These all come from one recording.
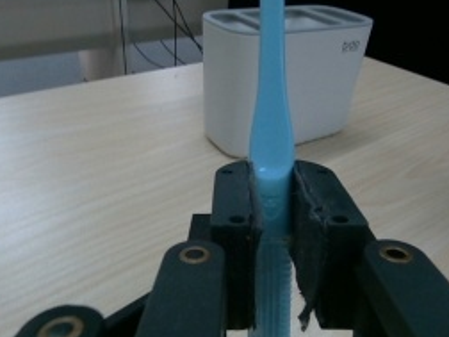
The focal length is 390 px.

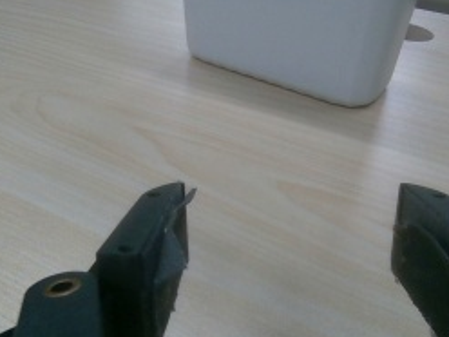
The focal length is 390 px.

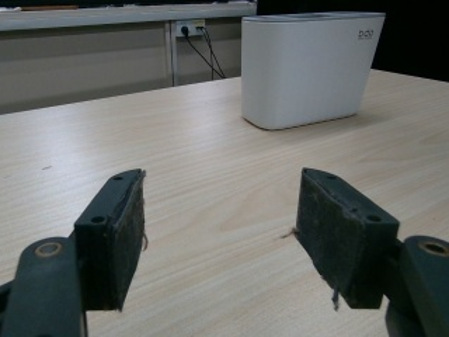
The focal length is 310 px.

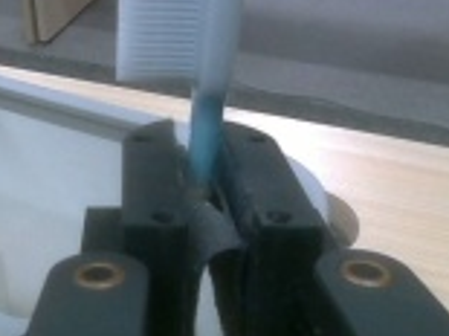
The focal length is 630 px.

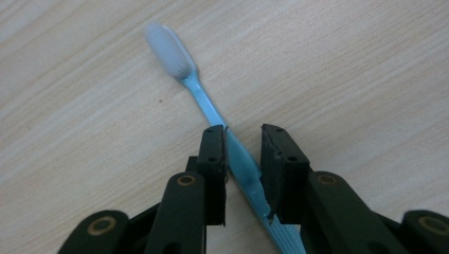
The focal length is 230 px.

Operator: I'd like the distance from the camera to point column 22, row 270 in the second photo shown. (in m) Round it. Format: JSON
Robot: {"result_m": 0.15}
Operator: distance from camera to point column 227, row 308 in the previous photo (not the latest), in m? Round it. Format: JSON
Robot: {"result_m": 0.08}
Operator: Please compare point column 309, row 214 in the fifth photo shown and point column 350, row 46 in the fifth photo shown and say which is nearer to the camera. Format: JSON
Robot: {"result": "point column 309, row 214 in the fifth photo shown"}
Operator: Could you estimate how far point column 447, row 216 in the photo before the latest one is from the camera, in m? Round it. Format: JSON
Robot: {"result_m": 0.33}
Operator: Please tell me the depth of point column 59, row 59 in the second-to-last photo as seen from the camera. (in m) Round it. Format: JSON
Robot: {"result_m": 1.68}
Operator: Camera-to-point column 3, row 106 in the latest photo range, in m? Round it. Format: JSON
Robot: {"result_m": 0.13}
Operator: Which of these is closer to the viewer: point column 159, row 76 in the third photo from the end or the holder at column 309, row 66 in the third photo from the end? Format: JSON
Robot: {"result": "holder at column 309, row 66 in the third photo from the end"}
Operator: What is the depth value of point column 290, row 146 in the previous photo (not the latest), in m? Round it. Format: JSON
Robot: {"result_m": 0.36}
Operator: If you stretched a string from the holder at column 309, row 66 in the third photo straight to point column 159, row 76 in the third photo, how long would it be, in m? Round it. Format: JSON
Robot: {"result_m": 1.48}
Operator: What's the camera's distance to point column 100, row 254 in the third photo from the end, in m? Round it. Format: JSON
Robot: {"result_m": 0.07}
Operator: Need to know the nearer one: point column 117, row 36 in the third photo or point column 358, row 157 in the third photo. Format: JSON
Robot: {"result": "point column 358, row 157 in the third photo"}
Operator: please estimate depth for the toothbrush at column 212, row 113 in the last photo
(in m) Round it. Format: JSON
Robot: {"result_m": 0.11}
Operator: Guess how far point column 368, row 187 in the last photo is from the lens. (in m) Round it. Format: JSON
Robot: {"result_m": 0.11}
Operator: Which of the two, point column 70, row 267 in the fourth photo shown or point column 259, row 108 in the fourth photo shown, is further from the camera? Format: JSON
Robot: {"result": "point column 259, row 108 in the fourth photo shown"}
